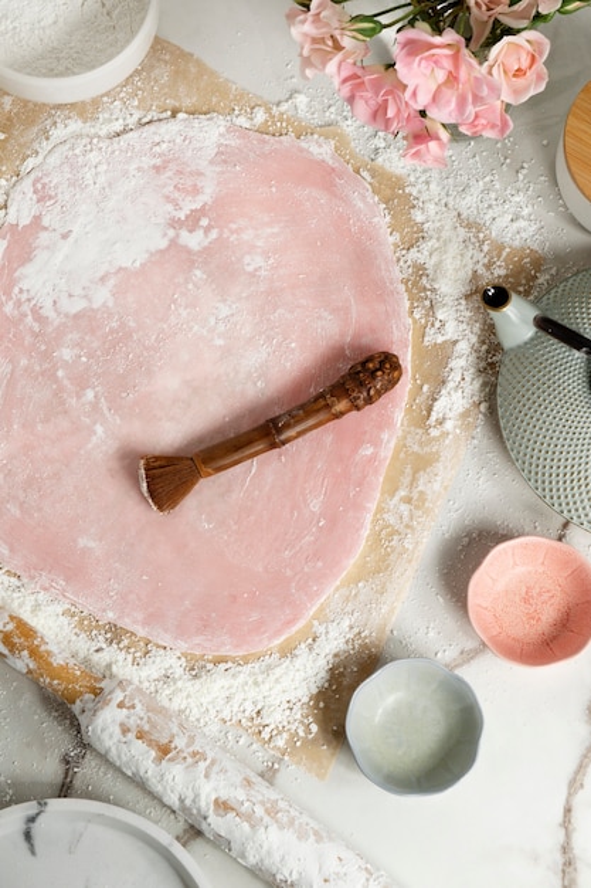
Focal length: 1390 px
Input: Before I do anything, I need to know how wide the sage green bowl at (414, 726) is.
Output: About 8.4 cm.
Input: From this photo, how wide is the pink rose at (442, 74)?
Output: About 5.6 cm.
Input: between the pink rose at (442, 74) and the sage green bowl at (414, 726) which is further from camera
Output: The sage green bowl.
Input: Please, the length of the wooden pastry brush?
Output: About 17.7 cm.
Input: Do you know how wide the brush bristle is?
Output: About 3.7 cm.
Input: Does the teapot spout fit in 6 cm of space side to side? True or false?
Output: True.
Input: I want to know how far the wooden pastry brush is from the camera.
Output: About 85.9 cm.
